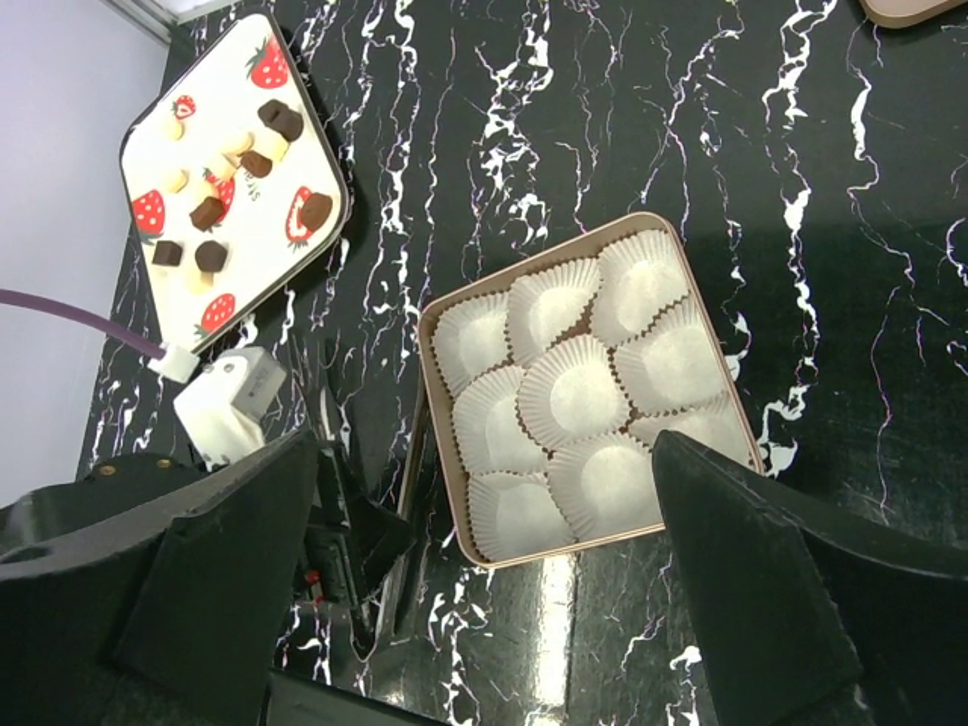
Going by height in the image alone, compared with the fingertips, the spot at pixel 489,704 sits lower.
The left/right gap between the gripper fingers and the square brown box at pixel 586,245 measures 2.6in to the right.
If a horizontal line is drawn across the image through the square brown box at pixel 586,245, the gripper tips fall below it.
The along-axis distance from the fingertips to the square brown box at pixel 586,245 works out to 9.2in.
